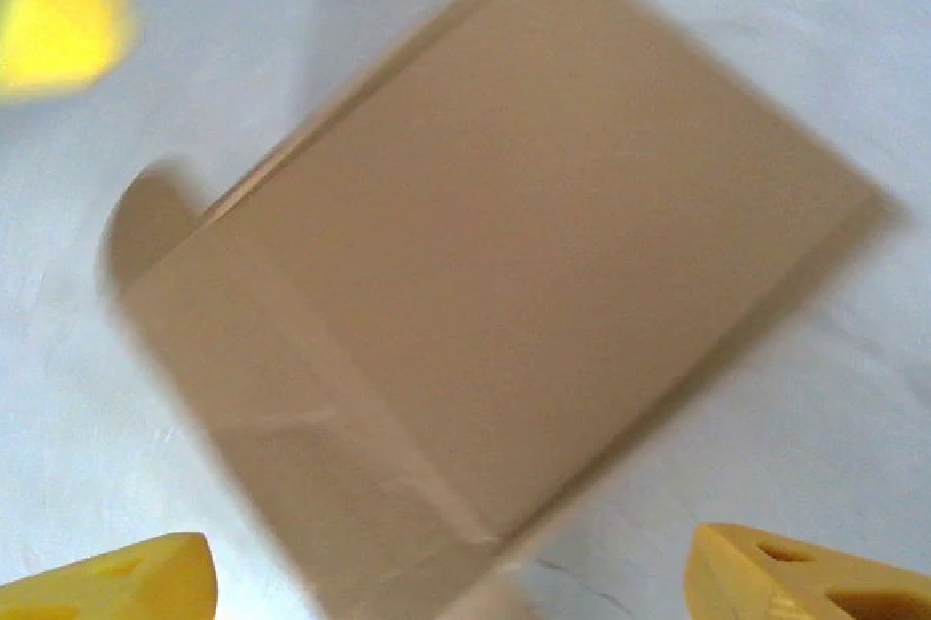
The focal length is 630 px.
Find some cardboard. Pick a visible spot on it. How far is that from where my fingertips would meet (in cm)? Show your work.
Where the fingertips would meet: pixel (446, 564), depth ≈ 9.3 cm
Cardboard: pixel (417, 329), depth ≈ 19.5 cm
Forward = object depth − fingertip depth = 19.5 − 9.3 = 10.2 cm
Right of the fingertips ≈ -0.7 cm
Down from the fingertips ≈ -3.5 cm
Distance = √(forward² + right² + down²) = √(10.2² + (-0.7)² + (-3.5)²) = 10.8 cm
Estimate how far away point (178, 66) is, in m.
0.300
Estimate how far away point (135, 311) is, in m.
0.214
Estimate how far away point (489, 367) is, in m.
0.189
